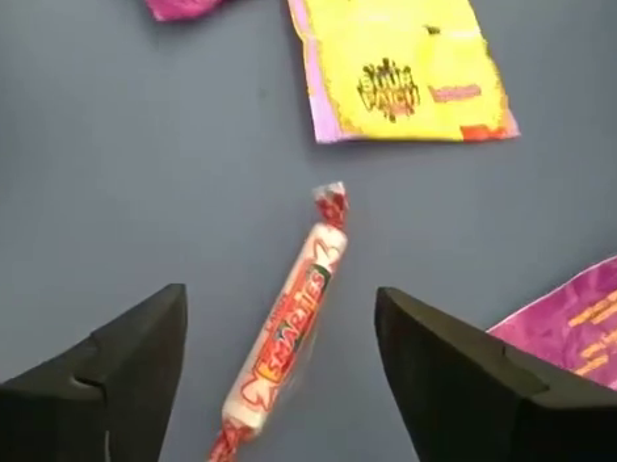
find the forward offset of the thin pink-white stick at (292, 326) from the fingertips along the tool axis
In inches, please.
0.3
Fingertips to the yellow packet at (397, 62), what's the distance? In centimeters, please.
10.4
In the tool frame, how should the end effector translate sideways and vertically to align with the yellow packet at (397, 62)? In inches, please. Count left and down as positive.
-1.8, -2.3
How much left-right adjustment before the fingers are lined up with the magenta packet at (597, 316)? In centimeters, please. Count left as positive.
-10.0
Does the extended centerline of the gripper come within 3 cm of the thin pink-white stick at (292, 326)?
yes
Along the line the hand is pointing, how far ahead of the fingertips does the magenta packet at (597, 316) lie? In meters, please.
0.018
